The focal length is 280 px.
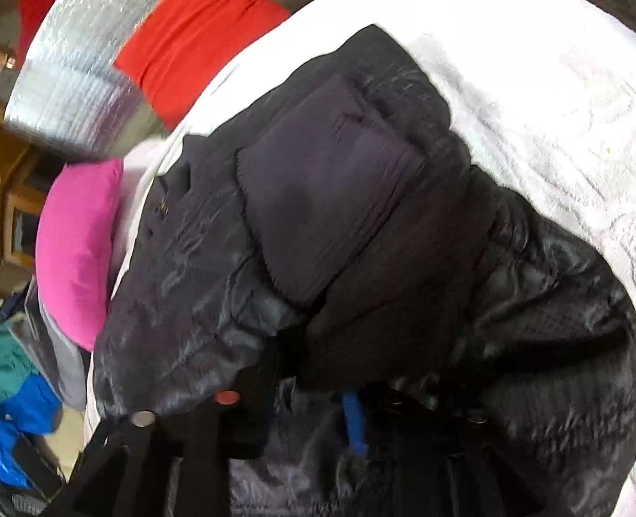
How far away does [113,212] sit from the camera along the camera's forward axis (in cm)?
38.7

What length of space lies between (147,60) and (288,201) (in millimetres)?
738

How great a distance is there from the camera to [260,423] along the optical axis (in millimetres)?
68

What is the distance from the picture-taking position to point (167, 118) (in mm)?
535

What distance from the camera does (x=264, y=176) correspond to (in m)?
0.136

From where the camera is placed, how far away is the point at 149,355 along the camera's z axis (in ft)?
0.559

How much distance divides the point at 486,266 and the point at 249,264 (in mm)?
100

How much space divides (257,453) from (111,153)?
1.066 m

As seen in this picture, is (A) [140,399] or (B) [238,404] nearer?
(B) [238,404]

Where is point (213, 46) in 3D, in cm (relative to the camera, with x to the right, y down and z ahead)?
(-21.6, -46.2, 44.5)

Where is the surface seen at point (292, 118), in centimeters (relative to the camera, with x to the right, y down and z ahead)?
(-1.3, -7.4, 13.5)

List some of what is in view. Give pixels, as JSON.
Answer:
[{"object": "bedspread", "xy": [549, 99]}]

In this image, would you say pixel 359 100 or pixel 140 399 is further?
pixel 140 399

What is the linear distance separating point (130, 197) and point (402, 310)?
1.731 ft

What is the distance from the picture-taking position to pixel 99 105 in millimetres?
585

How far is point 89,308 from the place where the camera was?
388mm

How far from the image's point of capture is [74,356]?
47.6cm

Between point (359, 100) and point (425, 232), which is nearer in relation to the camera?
point (425, 232)
